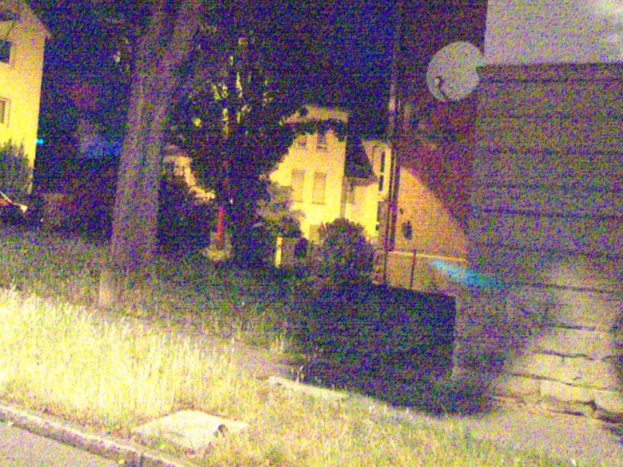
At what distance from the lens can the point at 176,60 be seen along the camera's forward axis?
1143 cm

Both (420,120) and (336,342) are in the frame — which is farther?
(420,120)

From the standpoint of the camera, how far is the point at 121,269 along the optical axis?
38.0ft

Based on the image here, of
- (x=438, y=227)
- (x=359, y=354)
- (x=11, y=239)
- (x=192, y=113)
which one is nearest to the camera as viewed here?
(x=359, y=354)

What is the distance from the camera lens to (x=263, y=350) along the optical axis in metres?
8.32

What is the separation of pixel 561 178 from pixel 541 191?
0.19m

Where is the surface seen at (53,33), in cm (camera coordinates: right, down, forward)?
(-1256, -941, 3685)

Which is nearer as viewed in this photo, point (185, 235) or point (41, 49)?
point (185, 235)

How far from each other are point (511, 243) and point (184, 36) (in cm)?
598

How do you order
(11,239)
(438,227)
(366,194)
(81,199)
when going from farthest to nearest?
(366,194) > (438,227) > (81,199) > (11,239)

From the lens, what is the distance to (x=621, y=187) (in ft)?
23.6

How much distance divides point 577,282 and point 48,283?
6.53m

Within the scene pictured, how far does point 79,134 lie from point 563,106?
2523 inches

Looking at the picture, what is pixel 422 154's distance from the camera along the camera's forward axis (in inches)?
874

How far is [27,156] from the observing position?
3149 centimetres

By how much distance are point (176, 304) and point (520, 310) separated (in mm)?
4484

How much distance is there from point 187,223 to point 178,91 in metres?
9.53

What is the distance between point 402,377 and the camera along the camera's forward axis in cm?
801

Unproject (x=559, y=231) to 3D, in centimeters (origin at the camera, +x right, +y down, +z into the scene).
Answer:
(214, -2, 735)

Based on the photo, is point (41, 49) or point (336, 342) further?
point (41, 49)

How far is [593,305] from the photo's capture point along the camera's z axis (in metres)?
7.21

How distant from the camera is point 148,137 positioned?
38.7ft

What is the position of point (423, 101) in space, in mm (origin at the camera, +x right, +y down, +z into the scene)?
(2996, -3495, 22311)
